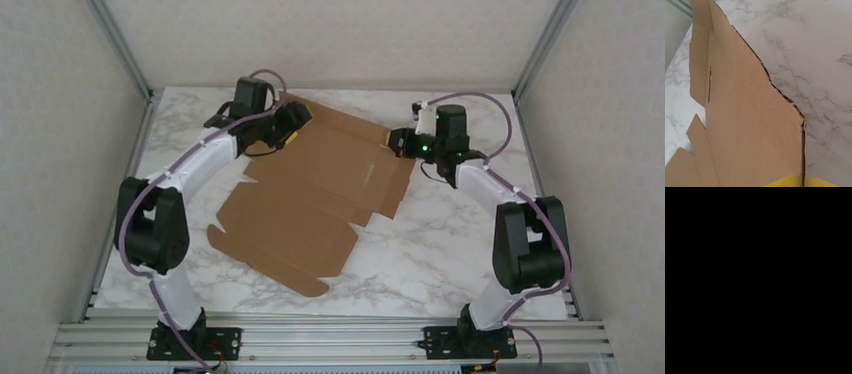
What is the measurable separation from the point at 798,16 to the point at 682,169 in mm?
332

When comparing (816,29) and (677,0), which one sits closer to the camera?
(816,29)

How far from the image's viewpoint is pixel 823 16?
1.211ft

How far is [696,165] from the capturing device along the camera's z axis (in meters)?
0.437

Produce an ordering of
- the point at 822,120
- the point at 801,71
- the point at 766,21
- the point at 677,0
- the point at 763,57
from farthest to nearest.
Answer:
the point at 677,0 → the point at 766,21 → the point at 763,57 → the point at 801,71 → the point at 822,120

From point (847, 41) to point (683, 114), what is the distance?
0.377m

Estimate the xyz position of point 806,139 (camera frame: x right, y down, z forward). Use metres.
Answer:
(0.058, 0.056, 0.298)

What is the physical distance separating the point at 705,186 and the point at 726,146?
0.076m

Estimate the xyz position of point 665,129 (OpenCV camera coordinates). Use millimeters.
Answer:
(-200, 78, 581)

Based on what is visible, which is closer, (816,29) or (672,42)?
(816,29)

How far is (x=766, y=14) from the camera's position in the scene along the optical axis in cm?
48.8

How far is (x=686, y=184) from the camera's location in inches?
17.08

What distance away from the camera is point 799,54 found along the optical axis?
372 mm

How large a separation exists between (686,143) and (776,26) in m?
0.273

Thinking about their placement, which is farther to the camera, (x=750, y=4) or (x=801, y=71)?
(x=750, y=4)

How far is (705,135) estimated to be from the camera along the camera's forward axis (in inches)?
17.69

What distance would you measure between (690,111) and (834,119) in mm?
339

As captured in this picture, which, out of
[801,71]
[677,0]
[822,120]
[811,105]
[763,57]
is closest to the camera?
[822,120]

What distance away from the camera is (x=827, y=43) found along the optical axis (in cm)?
33.9

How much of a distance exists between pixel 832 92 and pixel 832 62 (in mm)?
44

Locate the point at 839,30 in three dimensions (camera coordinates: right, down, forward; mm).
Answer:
(112, -88, 333)

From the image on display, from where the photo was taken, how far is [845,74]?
0.295 meters

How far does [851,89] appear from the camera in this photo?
0.280m
